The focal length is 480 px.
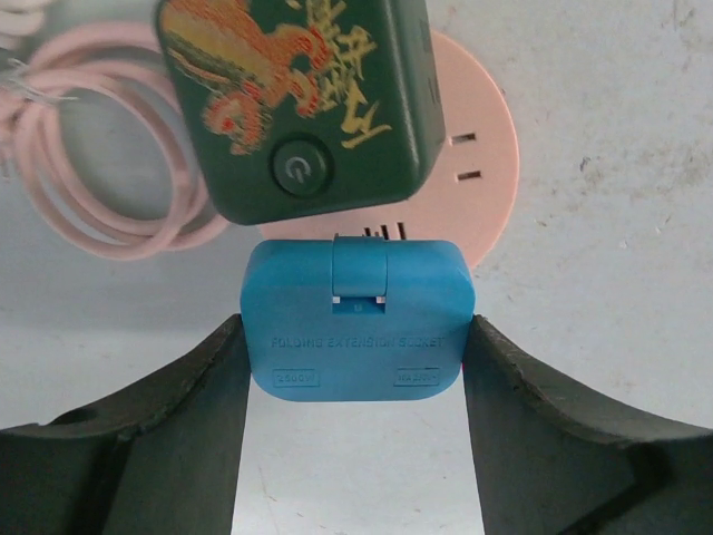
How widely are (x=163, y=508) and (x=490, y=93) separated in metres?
0.14

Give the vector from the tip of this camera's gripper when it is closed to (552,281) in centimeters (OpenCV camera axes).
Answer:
(8.1, -1.2, 5.1)

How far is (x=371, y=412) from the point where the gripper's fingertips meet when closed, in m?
0.12

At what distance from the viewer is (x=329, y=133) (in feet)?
0.35

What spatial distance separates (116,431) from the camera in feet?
0.20

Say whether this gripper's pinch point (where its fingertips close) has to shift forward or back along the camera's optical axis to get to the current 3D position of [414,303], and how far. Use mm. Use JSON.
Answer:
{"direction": "back", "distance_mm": 20}

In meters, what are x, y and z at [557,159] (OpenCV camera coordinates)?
(0.077, -0.041, 0.181)

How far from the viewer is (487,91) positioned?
0.493 feet

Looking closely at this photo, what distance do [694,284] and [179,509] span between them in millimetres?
200

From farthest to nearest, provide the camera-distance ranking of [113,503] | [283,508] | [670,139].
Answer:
[283,508] → [670,139] → [113,503]

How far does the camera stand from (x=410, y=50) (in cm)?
10.1

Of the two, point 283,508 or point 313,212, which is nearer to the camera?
point 313,212

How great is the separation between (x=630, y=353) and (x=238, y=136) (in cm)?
18.8

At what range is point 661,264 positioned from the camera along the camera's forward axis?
0.616ft

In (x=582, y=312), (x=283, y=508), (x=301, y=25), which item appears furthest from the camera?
(x=283, y=508)

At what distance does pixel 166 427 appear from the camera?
0.08 m

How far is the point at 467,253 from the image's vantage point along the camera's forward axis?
0.17m

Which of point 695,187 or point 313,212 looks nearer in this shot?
point 313,212

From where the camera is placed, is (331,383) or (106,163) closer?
(331,383)

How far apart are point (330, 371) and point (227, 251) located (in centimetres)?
10.6

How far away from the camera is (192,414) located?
87 millimetres

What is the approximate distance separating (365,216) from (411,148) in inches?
2.80

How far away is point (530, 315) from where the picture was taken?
20.8 centimetres

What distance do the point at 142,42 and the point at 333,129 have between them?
0.14 m

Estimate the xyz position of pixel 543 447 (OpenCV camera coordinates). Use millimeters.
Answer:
(31, 30, 78)

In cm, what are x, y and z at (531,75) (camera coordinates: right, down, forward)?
(6.4, -7.0, 17.1)

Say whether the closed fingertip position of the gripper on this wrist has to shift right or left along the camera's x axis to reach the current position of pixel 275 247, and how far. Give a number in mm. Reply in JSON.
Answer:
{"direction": "left", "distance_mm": 24}
